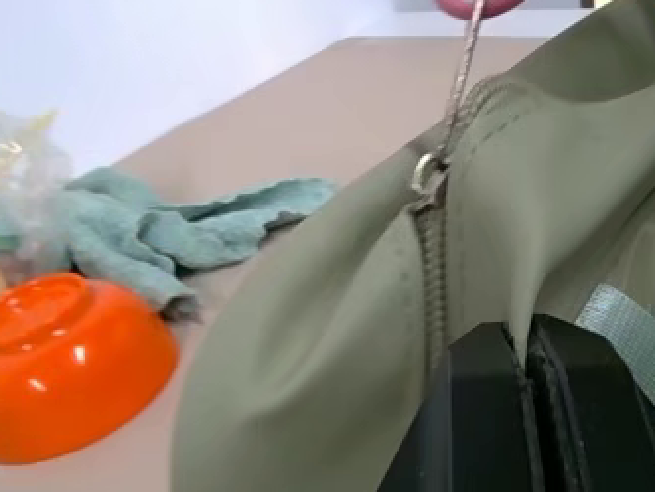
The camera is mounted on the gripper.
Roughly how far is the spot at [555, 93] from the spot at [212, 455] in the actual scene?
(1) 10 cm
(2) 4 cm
1
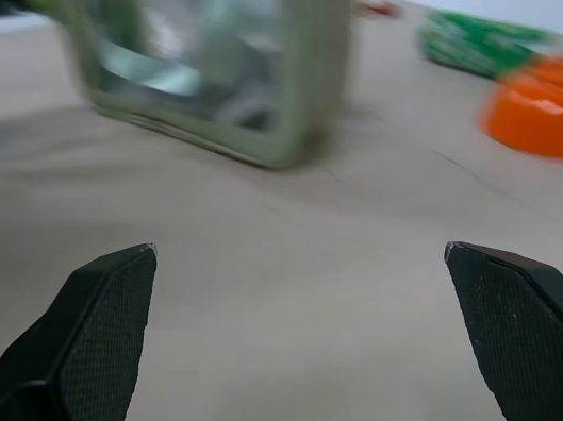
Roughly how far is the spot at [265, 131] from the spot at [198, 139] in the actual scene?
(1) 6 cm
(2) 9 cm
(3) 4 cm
1
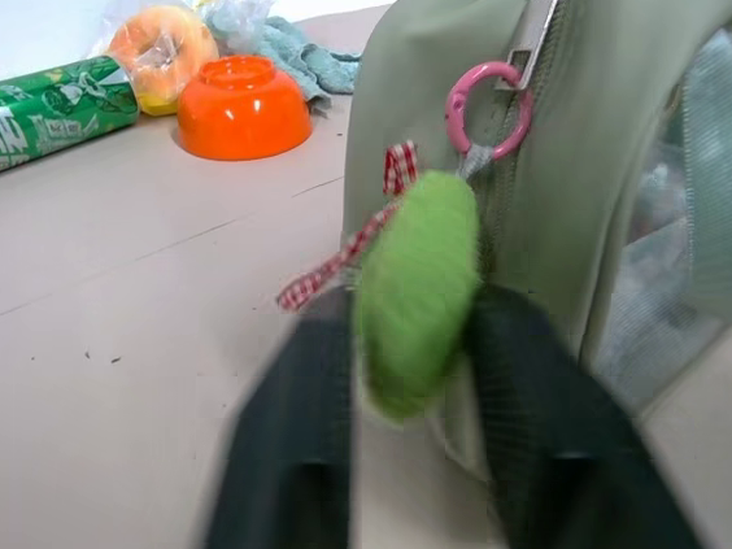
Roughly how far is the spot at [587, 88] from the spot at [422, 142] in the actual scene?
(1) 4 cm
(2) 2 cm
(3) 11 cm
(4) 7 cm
1
